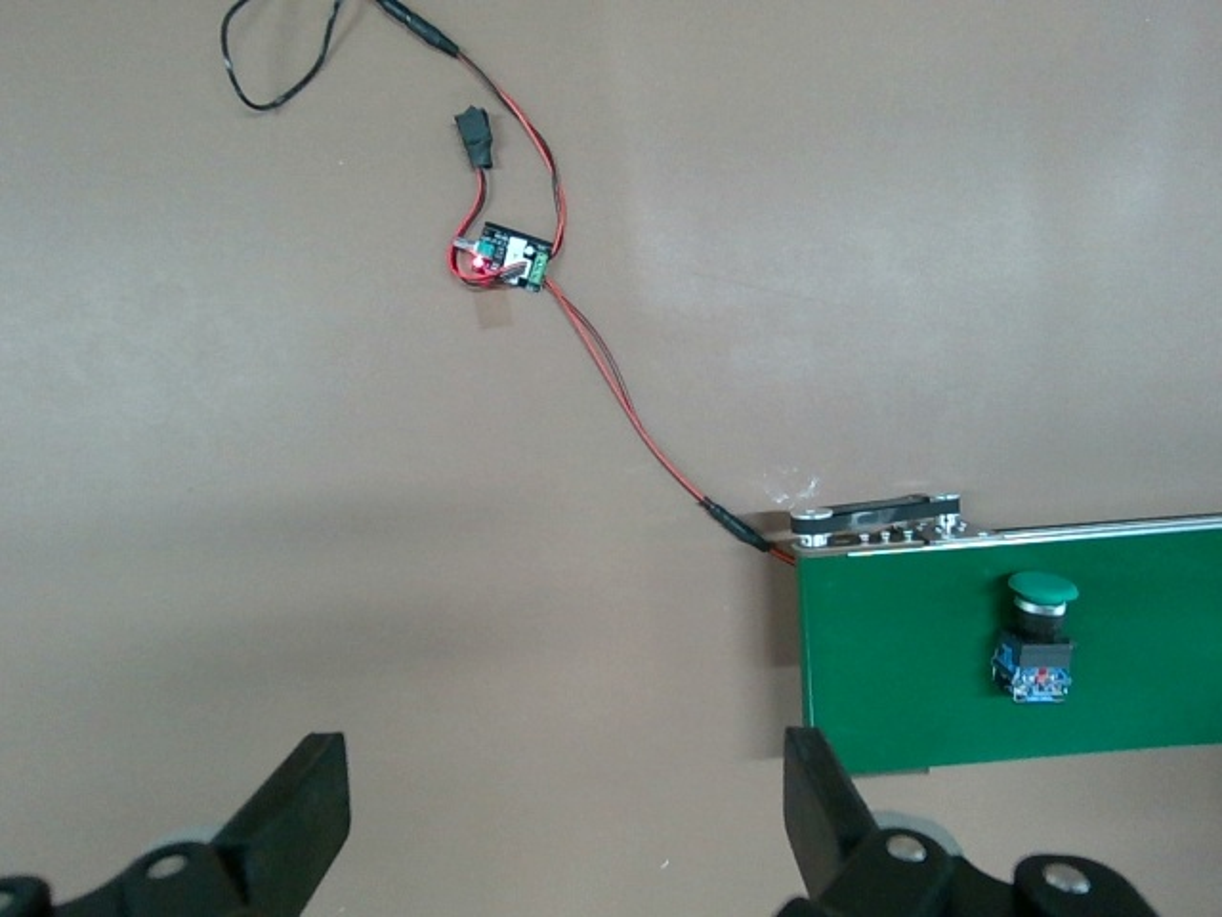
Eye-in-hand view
(1) Keeping the green button near 1037,587 where it is, which way must the small circuit board near 503,247 be moved to reach it, right or left?
Solution: Right
(2) From what you can see on screen, is the green button near 1037,587 up or down from the small circuit board near 503,247?
Solution: Down
(3) I'm curious, is the small circuit board near 503,247 wider than 2 centimetres? Reply YES or NO.
Solution: YES
